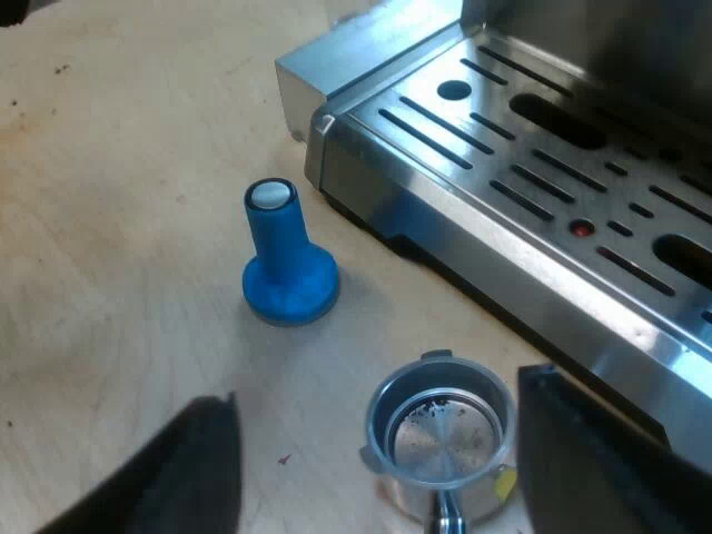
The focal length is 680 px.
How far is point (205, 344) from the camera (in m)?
0.348
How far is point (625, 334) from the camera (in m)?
0.272
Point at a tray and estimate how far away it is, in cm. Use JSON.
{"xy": [534, 145], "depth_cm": 34.1}
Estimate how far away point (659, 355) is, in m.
0.264
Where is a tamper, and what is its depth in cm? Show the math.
Location: (287, 261)
Endpoints: (290, 181), (290, 324)
Size in pixels = 324 − 181 = 143 px
Physical size ≈ 7.4 cm
Distance = focal length × physical size ÷ size in pixels = 680 × 7.4 ÷ 143 = 35.2 cm
